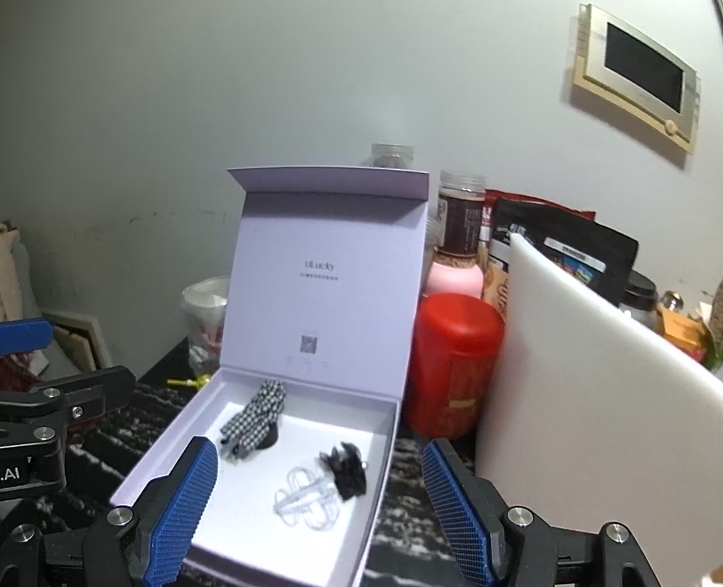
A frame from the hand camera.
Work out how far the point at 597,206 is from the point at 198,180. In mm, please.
665 mm

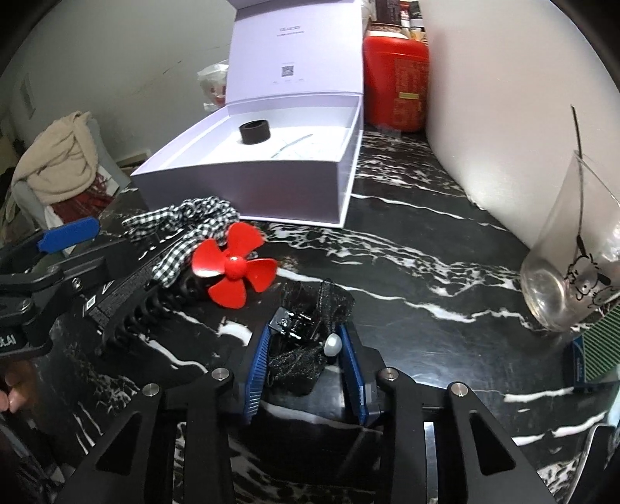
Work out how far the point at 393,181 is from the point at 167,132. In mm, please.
814 mm

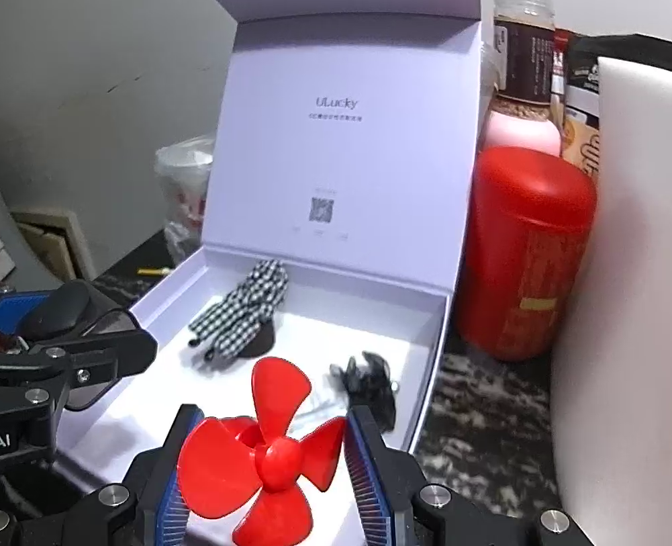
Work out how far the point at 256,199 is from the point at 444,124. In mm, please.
166 mm

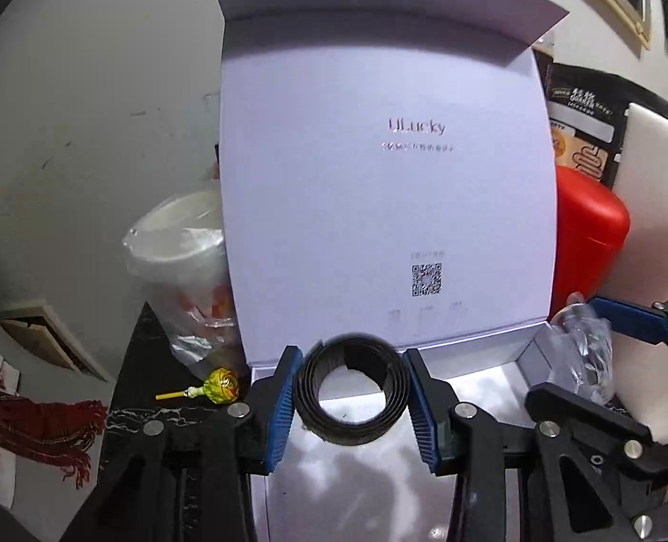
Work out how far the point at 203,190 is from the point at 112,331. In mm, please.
521 mm

